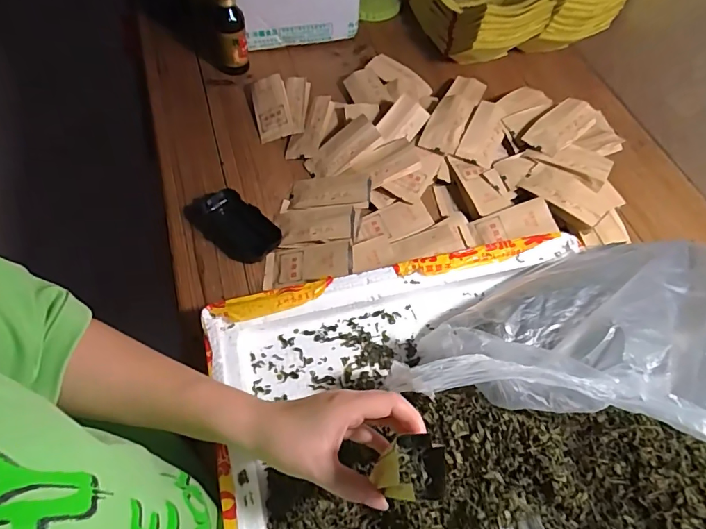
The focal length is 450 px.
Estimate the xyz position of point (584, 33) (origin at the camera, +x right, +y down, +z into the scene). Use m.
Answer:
(0.382, -0.381, 0.737)

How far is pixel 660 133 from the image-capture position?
0.75 m

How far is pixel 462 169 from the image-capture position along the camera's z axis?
62.8 cm

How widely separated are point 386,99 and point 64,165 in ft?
5.75

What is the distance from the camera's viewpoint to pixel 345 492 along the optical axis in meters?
0.32

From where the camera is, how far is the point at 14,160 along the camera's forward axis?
181.8 cm

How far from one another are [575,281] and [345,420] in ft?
0.97

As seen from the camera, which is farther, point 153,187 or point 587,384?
point 153,187

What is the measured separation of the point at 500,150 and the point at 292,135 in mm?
305

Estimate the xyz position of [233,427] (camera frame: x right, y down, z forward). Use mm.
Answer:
(-91, 125, 343)

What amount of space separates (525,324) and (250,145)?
45.1cm

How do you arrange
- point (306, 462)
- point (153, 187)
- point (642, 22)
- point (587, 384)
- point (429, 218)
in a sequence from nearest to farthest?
point (306, 462) < point (587, 384) < point (429, 218) < point (642, 22) < point (153, 187)

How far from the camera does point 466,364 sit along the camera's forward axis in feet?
1.25

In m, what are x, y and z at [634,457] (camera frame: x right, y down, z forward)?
(0.261, 0.179, 0.415)

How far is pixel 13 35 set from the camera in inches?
55.03

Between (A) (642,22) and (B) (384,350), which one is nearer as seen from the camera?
(B) (384,350)

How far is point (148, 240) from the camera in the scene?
7.483 feet

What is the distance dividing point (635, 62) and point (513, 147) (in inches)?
10.63

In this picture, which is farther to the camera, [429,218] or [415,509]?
[429,218]

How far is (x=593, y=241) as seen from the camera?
0.56 meters

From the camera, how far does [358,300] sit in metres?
0.50

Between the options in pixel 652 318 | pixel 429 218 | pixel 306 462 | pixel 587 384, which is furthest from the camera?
pixel 429 218

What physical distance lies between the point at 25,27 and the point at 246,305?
58.31 inches
